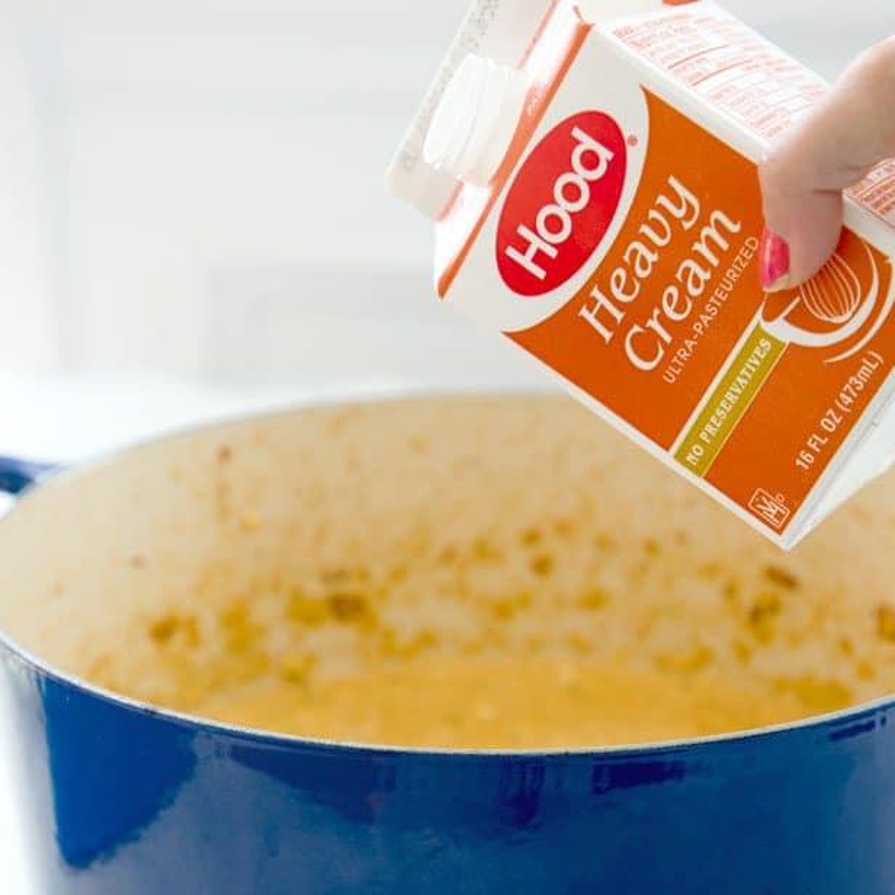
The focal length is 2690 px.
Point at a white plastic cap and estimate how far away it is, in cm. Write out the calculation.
Position in the image: (477, 119)
Edges: (452, 176), (499, 64)
Span in pixels = √((499 − 452)² + (176 − 64)²) = 121 px
Real span ≈ 2.8 cm
Distance from the camera = focal length × real span / span in pixels = 2690 × 2.8 / 121 = 62.2 cm
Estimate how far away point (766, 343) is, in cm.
60.9
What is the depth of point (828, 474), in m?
0.60
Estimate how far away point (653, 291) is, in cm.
61.4
